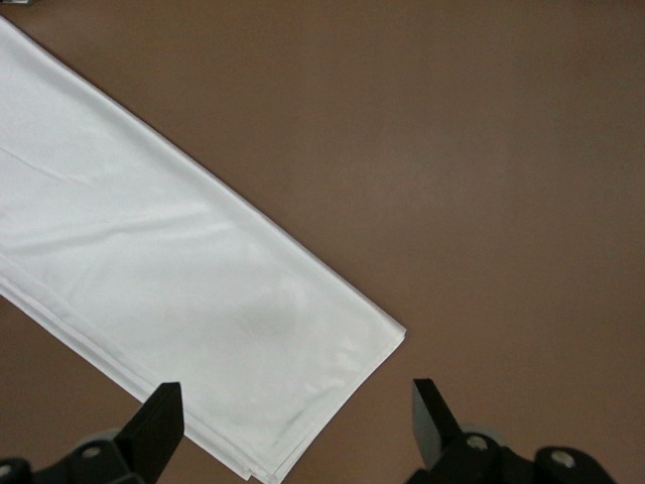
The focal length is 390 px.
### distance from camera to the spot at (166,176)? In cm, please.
52.0 cm

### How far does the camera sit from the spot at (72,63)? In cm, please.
51.5 cm

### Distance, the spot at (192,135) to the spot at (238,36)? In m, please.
0.142 m

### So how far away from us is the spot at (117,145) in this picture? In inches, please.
20.4 in

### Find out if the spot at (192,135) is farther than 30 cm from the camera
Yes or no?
Yes

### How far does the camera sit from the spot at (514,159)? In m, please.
0.512 m

